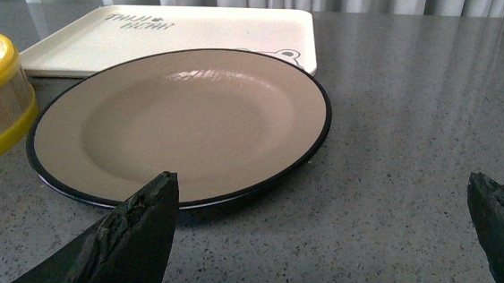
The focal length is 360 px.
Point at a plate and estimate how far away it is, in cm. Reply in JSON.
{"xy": [227, 118], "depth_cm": 32.9}
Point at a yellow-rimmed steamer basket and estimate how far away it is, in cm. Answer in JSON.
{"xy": [19, 105], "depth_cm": 32.6}
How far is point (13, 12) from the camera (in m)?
0.669
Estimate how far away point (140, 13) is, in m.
0.649
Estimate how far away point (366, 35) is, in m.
0.588
